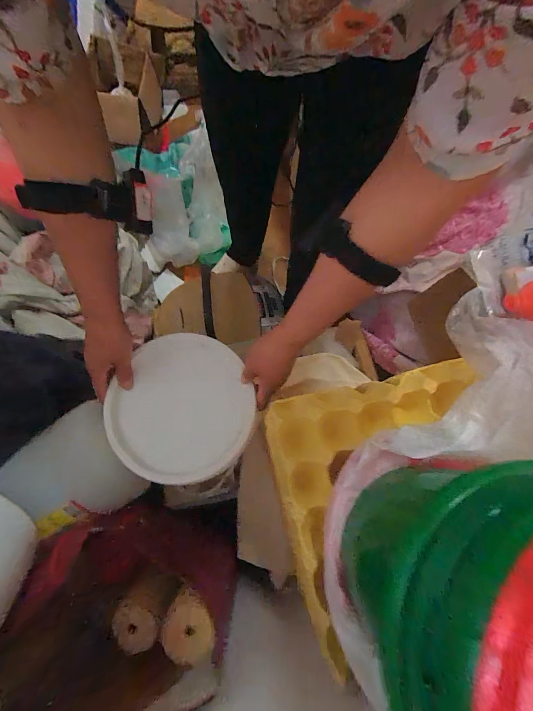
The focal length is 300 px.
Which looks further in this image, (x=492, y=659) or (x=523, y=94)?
(x=523, y=94)

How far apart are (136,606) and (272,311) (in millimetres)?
659

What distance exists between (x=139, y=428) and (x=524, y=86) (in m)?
0.483

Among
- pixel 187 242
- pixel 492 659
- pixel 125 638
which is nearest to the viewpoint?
pixel 492 659

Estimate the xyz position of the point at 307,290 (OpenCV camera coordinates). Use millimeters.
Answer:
(47, -75, 353)

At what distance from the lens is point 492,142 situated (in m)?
0.192

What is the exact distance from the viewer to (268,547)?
1.847 feet

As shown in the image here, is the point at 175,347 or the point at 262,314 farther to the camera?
the point at 262,314

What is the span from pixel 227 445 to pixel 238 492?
0.222 meters

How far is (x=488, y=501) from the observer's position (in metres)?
0.157

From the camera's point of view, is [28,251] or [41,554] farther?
[28,251]

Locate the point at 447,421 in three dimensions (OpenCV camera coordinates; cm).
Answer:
(16.5, 6.0, 27.8)

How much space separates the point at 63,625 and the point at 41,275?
2.382 ft

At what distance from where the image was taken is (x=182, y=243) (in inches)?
40.98

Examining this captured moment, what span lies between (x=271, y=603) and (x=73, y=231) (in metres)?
0.617

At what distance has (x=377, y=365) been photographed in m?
0.644

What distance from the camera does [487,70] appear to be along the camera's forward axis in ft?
0.538

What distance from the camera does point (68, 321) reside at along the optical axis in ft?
2.559

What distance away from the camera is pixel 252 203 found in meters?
0.817

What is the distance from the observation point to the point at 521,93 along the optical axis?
16.9cm

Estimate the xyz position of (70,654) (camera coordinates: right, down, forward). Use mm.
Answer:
(-231, 351, 357)

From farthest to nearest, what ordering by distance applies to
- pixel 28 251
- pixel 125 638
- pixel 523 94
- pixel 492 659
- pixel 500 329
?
pixel 28 251
pixel 125 638
pixel 500 329
pixel 523 94
pixel 492 659

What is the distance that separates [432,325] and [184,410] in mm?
422
